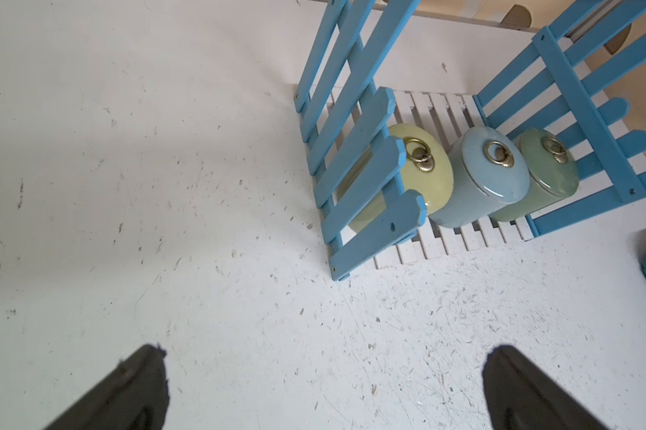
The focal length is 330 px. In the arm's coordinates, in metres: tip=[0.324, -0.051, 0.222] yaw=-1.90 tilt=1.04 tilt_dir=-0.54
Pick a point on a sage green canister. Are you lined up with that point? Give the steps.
Sage green canister: pixel (554, 172)
Where the gripper would land if lowered straight down: (237, 375)
Error right in the picture ≈ 0.285 m
Error up in the picture ≈ 0.172 m
Picture right, in the arm's axes = (cos(yaw), sin(yaw)) = (cos(-1.90), sin(-1.90)) = (-0.323, -0.946)
Picture up, in the arm's axes = (-sin(yaw), cos(yaw)) = (0.946, -0.323)
Move = error right × picture right + error up × picture up = 0.285 × (-0.323, -0.946) + 0.172 × (0.946, -0.323) = (0.071, -0.325) m
Target = tip + move = (0.324, -0.051) + (0.071, -0.325) = (0.395, -0.376) m
Distance to move = √(0.071² + (-0.325)²) = 0.333 m
Lined up (within 0.02 m)? 0.333 ≥ 0.02, so no
